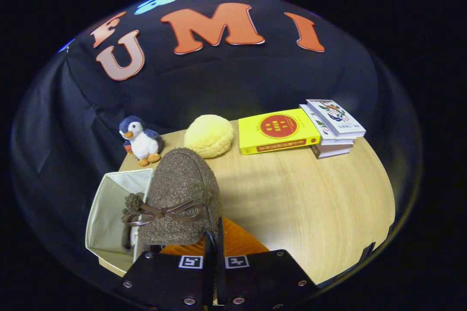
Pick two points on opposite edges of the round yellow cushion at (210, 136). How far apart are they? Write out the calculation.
Actual size ≈ 15.5 cm
Edge pixels: (190, 124), (230, 148)
Size in the image = √((230 − 190)² + (148 − 124)²) = 47 px
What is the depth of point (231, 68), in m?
0.459
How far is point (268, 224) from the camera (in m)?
0.301
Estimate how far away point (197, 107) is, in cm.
65.4
